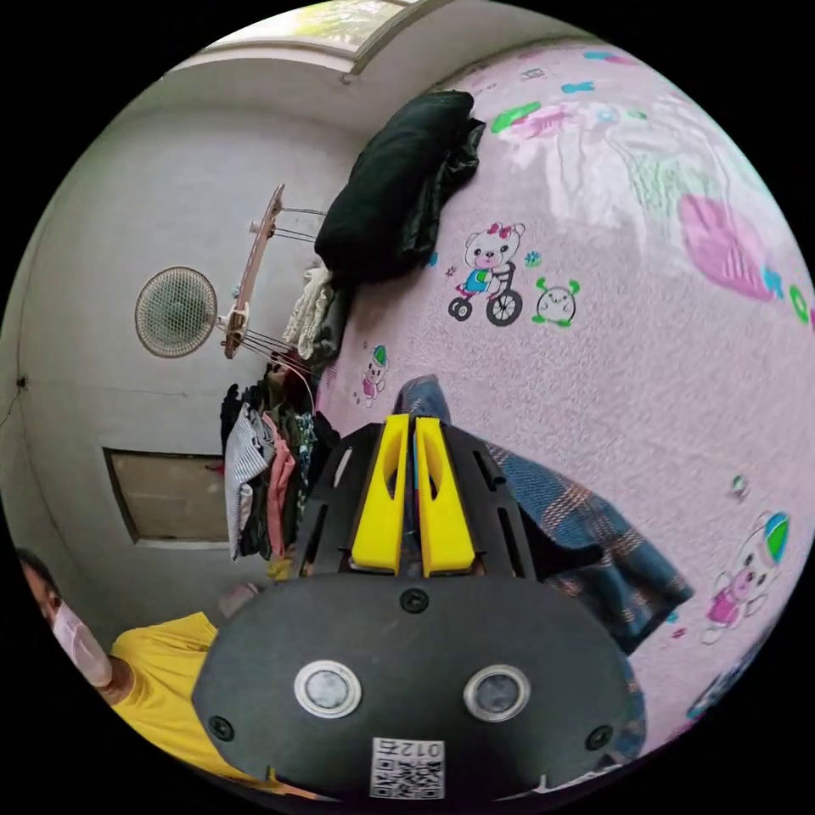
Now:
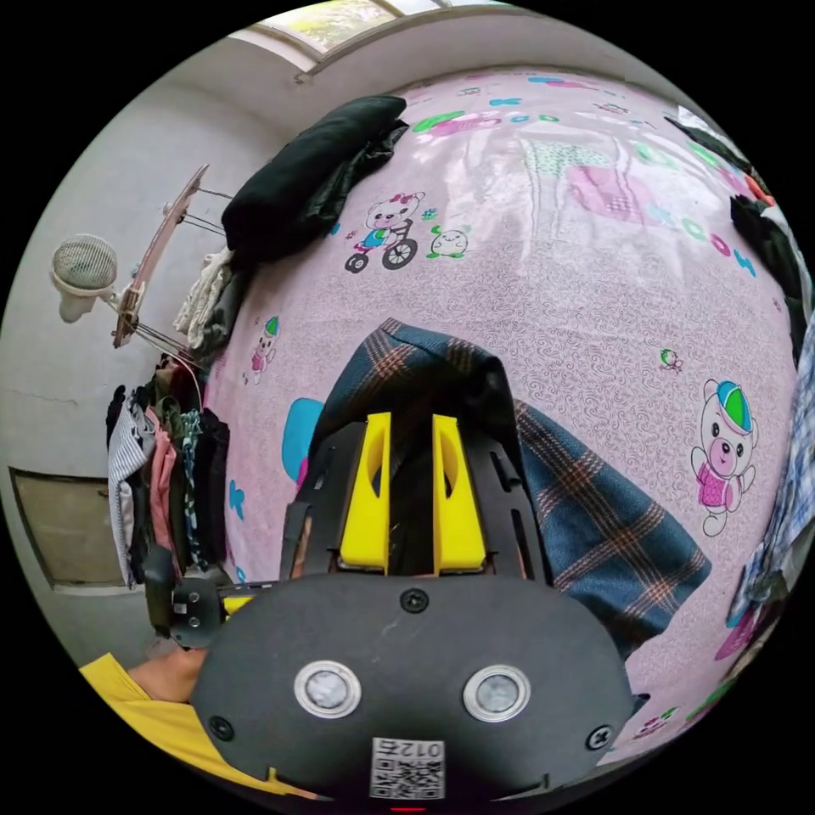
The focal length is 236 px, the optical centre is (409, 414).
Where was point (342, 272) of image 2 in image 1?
[446, 316]
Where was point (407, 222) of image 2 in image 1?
[510, 265]
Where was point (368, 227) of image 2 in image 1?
[468, 265]
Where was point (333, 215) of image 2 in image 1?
[429, 244]
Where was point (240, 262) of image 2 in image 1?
[341, 282]
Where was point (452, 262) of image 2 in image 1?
[559, 333]
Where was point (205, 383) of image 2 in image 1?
[316, 387]
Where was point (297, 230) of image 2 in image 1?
[395, 261]
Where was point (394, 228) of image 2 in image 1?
[496, 272]
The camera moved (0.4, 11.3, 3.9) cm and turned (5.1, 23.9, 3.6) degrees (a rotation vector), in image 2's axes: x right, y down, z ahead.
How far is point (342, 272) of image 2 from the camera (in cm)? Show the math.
Same point in image 1: (446, 316)
Lens distortion: too large to triangulate
Depth by eye ≈ 36.6 cm
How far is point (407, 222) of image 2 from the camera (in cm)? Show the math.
Same point in image 1: (510, 265)
Lens distortion: too large to triangulate
Depth by eye ≈ 31.3 cm
